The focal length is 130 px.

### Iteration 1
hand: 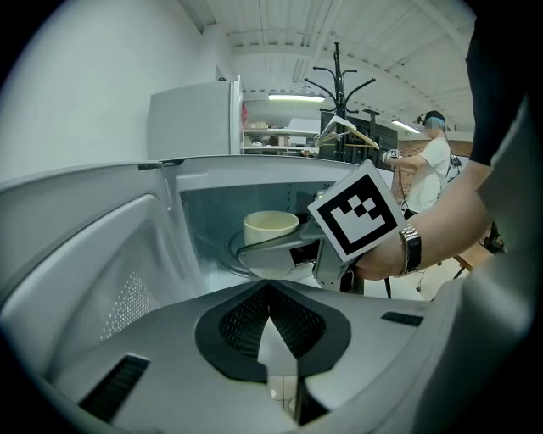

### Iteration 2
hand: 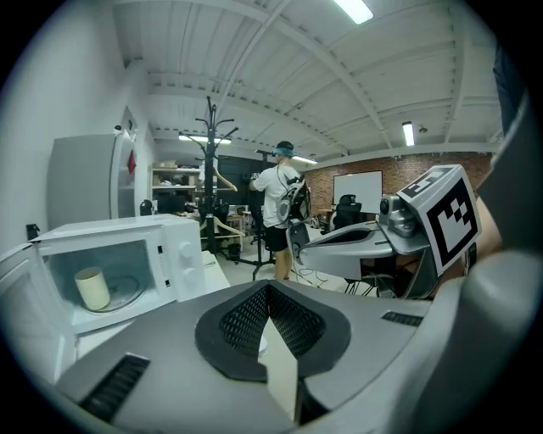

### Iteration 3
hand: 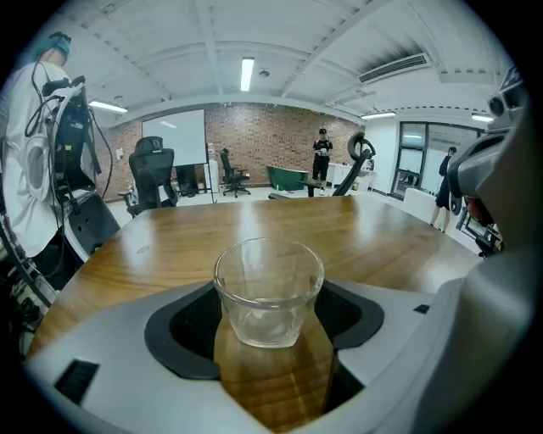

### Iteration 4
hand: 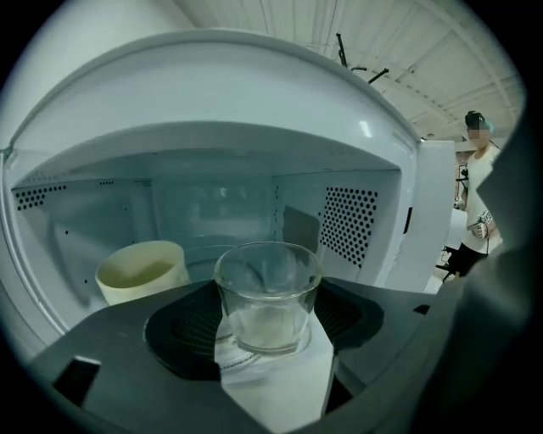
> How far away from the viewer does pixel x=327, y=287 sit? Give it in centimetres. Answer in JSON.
{"answer_cm": 7.3}
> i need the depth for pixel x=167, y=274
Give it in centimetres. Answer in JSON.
{"answer_cm": 7.8}
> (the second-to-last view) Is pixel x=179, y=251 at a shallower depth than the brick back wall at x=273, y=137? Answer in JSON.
{"answer": true}
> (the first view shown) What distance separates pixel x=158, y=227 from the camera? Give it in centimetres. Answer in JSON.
{"answer_cm": 8.3}
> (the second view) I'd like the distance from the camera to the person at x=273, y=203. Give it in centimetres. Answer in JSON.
{"answer_cm": 123.7}
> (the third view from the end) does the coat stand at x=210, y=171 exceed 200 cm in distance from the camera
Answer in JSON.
{"answer": false}
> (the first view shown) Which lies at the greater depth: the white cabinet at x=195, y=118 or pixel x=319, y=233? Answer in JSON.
{"answer": "white cabinet at x=195, y=118"}
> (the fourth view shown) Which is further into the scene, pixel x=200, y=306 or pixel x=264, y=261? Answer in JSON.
{"answer": "pixel x=264, y=261"}
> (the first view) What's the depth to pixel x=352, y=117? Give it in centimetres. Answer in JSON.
{"answer_cm": 117.5}
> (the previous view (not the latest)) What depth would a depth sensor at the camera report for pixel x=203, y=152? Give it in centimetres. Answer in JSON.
{"answer_cm": 185.7}
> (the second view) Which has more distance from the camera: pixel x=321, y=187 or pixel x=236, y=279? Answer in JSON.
{"answer": "pixel x=321, y=187"}
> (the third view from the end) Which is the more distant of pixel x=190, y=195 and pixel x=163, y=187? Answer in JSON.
{"answer": "pixel x=190, y=195"}
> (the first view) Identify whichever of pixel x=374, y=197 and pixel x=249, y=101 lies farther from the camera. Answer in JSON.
{"answer": "pixel x=249, y=101"}
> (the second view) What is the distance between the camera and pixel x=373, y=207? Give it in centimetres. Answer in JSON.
{"answer_cm": 224.9}
